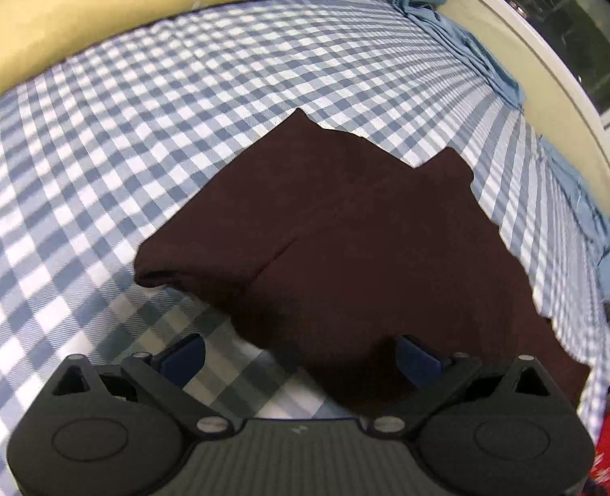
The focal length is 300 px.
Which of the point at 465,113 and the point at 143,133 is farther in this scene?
the point at 465,113

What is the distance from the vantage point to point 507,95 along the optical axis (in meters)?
0.791

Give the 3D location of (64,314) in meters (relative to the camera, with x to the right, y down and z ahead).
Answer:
(-0.165, 0.043, 0.154)

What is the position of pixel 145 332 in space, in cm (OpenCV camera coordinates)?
(-10.7, 5.5, 17.7)

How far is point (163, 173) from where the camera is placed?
225mm

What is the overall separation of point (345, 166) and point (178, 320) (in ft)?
0.668

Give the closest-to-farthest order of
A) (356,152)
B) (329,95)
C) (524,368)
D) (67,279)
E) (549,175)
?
(524,368) → (67,279) → (356,152) → (329,95) → (549,175)

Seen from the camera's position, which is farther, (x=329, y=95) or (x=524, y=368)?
(x=329, y=95)

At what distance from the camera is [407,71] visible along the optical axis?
497 mm

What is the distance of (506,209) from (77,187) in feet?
1.965

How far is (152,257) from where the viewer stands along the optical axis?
6.60 inches

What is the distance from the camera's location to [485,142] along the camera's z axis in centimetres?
52.0

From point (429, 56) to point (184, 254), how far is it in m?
0.778

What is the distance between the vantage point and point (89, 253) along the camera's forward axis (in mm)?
178

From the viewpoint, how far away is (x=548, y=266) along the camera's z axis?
1.526ft

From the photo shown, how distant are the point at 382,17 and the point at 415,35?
110 mm

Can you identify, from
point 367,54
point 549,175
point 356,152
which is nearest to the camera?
point 356,152

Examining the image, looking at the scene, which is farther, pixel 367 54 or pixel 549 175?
pixel 549 175

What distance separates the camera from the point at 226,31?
0.339 m

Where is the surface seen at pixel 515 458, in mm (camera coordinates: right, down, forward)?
(42, 41, 38)

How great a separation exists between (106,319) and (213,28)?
1.302ft

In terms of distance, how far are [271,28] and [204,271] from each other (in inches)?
16.31

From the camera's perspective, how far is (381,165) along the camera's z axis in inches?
12.11
